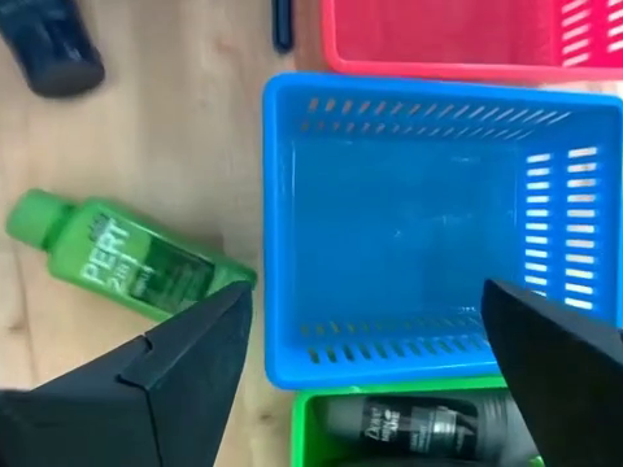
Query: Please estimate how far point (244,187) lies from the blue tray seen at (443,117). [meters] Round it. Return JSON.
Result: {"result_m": 0.10}
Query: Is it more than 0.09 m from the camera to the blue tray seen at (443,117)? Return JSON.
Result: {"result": true}
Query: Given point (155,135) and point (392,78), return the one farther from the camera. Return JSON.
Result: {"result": "point (155,135)"}
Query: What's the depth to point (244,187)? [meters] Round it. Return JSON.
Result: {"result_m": 0.21}
